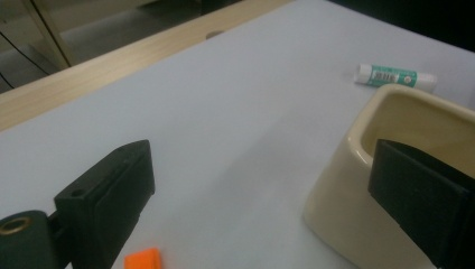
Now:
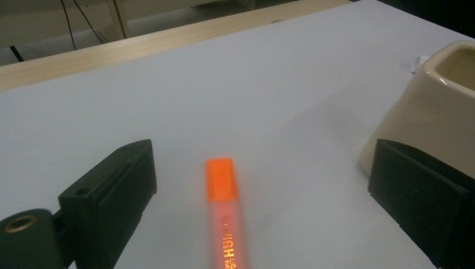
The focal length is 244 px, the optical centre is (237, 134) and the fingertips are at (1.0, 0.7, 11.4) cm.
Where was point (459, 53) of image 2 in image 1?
[389, 98]
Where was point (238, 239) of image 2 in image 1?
out of view
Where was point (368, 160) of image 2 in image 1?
[310, 220]
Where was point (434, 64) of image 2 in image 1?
[358, 132]
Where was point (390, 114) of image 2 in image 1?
[322, 181]
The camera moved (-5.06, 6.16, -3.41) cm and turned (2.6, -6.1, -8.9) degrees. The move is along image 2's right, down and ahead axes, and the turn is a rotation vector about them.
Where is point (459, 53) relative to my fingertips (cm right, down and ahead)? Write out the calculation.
Same point in image 1: (389, 98)
Lens distortion: small
Corrected for the turn = (389, 98) rotated by (-2.6, 6.1, 8.9) degrees = (430, 135)
Disparity in y = 135 - 53 = 82 px
Pixels from centre = 135 - 134 = 1 px
Depth = (focal length * move down - pixels from centre * move ahead) / disparity = (244 * 6.16 - 1 * (-3.41)) / 82 = (1503.04 - (-3.41)) / 82 = 1506.45 / 82 = 18.4 cm
Right of the camera ≈ 16.9 cm
Down from the camera ≈ -6.2 cm
Offset = (right, down, depth) - fingertips = (16.9, -6.2, 18.4) - (1.0, 0.7, 11.4) = (15.9, -6.9, 7.0) cm
Between the fingers? no
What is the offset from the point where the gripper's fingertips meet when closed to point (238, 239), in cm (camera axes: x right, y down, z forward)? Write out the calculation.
Same point in image 1: out of view, so can't triangulate
Depth ≈ 17.2 cm
Right of the camera = (x - centre x) * depth / focal length = (238 - 237) * 17.2 / 244 = 0.1 cm
Down from the camera = (y - centre y) * depth / focal length = (239 - 134) * 17.2 / 244 = 7.4 cm
Offset = (right, down, depth) - fingertips = (0.1, 7.4, 17.2) - (1.0, 0.7, 11.4) = (-0.9, 6.7, 5.8) cm
Between the fingers? no
